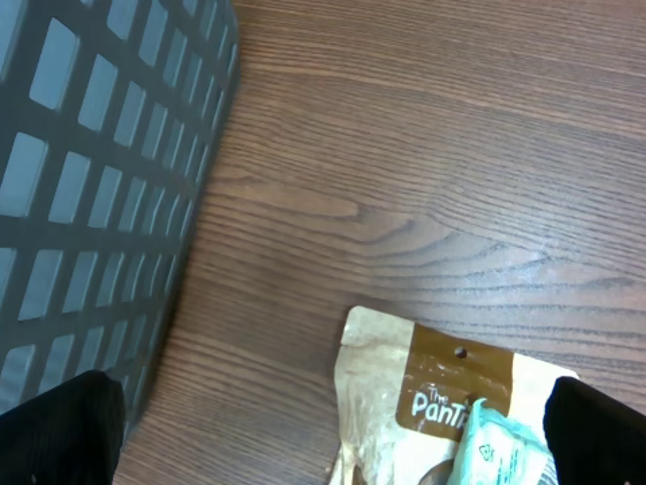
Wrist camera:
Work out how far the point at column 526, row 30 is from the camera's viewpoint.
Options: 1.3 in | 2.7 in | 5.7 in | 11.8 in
11.8 in
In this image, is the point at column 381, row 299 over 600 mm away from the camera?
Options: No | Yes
No
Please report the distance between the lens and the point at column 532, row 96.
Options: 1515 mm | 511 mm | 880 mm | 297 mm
297 mm
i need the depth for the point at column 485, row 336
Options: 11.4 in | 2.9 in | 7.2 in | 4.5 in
11.4 in
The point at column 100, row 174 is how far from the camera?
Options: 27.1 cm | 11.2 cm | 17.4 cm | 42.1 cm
17.4 cm
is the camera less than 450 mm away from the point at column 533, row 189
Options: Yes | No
Yes
